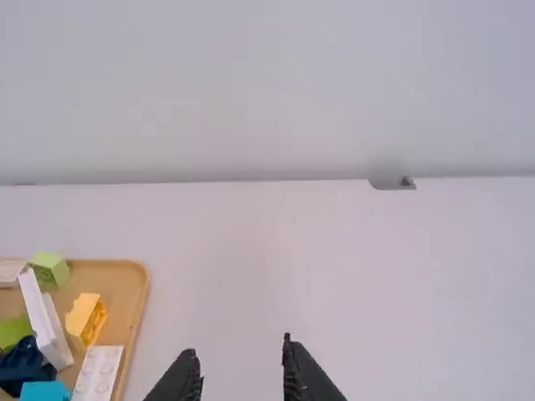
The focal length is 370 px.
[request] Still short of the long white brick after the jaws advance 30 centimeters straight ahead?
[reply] no
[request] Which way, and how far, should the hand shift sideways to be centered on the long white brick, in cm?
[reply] left by 11.7 centimeters
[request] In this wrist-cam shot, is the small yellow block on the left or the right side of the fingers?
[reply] left
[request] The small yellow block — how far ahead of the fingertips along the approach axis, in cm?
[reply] 18.5 centimeters
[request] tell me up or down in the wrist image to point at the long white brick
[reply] down
